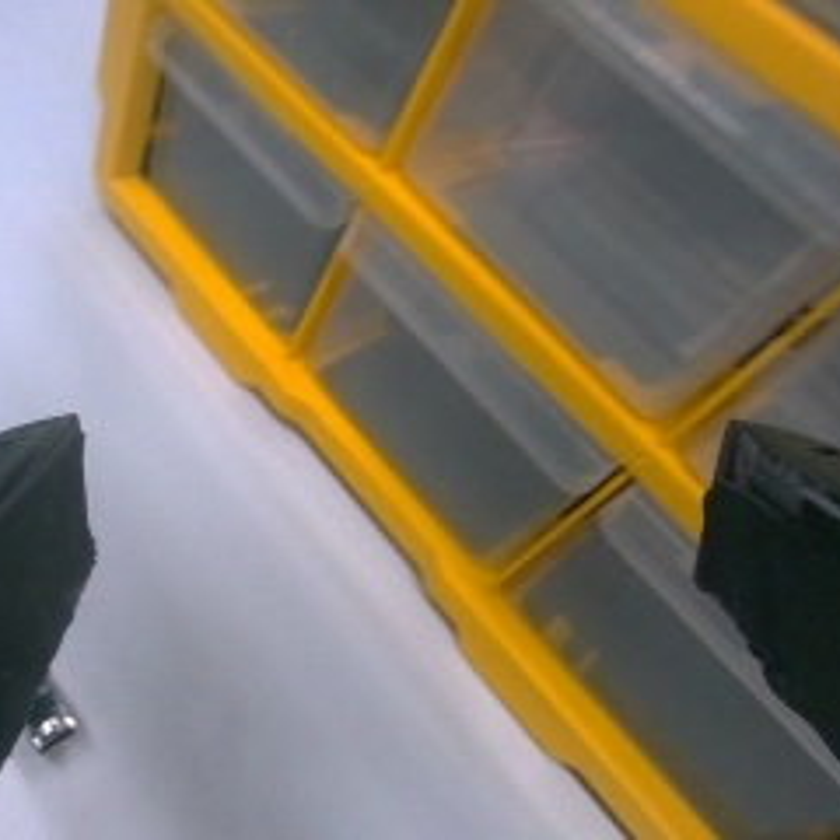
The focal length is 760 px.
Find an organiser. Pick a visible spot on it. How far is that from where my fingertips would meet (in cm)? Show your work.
Where the fingertips would meet: at (377, 463), depth ≈ 11.2 cm
Organiser: at (495, 456), depth ≈ 25.9 cm
Ahead = object depth − fingertip depth = 25.9 − 11.2 = 14.7 cm
Right of the fingertips ≈ 5.2 cm
Down from the fingertips ≈ 0.6 cm
Total distance = √(ahead² + right² + down²) = √(14.7² + 5.2² + 0.6²) = 15.6 cm
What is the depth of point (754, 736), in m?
0.226
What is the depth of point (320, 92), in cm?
25.4
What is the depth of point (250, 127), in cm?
27.5
